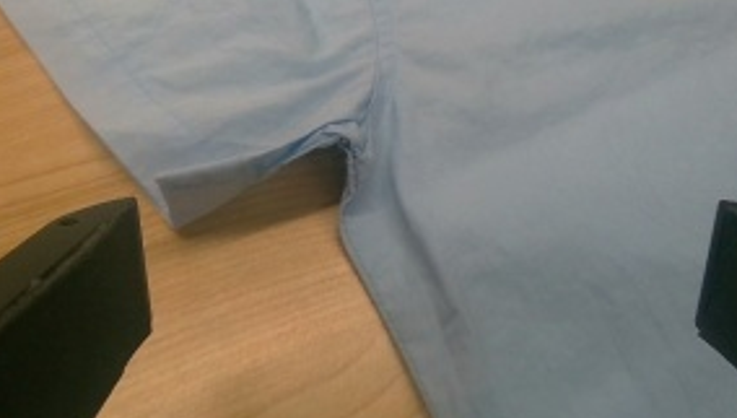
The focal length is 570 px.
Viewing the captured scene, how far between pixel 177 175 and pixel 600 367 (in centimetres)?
11.7

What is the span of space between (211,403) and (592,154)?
128 mm

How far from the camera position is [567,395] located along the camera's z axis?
139mm

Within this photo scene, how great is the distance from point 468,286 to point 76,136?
0.400 feet

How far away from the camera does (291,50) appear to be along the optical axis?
18.6 centimetres

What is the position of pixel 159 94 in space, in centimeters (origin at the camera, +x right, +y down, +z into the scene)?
(-6.5, -3.6, 17.5)

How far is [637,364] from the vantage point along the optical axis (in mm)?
144

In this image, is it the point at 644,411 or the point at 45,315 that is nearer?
the point at 45,315

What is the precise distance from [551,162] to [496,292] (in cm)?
4.6

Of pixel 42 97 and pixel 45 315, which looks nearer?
pixel 45 315

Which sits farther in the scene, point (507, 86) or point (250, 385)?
point (507, 86)

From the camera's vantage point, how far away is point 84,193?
0.518ft

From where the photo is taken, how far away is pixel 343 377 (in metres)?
0.138

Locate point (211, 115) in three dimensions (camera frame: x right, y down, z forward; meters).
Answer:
(-0.048, -0.029, 0.172)

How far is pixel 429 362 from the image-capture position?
0.141 metres

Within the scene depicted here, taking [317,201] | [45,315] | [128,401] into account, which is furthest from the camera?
[317,201]

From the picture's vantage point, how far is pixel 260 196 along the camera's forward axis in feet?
0.526

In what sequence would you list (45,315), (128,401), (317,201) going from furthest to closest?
(317,201)
(128,401)
(45,315)

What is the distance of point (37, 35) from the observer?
0.184 m

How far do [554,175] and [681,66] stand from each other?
70 millimetres

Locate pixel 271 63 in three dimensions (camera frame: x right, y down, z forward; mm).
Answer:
(-32, -48, 183)

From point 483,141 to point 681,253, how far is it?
0.209 ft

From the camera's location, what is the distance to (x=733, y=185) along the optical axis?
0.169 m
